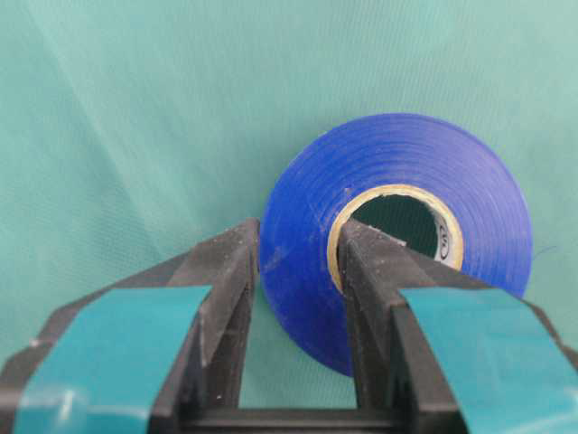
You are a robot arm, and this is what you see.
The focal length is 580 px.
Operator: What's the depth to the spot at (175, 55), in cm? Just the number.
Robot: 19.2
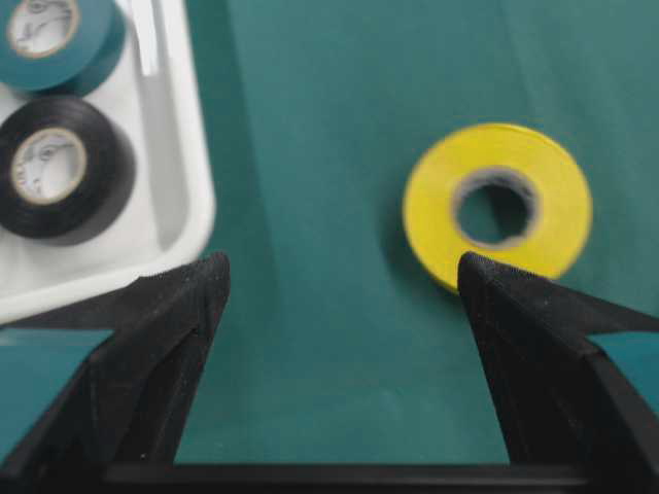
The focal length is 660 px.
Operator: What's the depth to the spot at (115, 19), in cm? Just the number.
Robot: 32.9
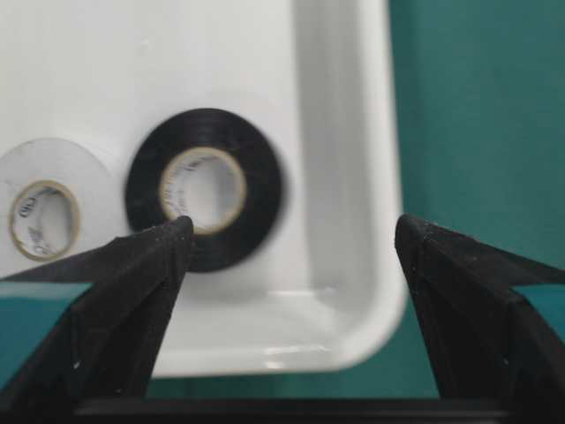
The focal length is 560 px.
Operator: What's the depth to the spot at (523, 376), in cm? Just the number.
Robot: 8.9
